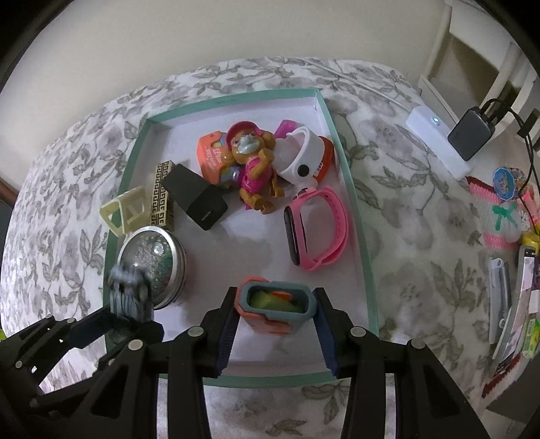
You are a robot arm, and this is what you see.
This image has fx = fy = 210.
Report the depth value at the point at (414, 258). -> about 6.5 inches
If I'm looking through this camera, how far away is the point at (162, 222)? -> about 6.8 inches
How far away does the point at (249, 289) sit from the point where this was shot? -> about 4.0 inches
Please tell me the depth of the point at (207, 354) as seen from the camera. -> about 2.7 inches
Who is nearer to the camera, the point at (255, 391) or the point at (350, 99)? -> the point at (255, 391)
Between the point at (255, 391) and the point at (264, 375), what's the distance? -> about 0.7 inches
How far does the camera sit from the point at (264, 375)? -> about 5.6 inches
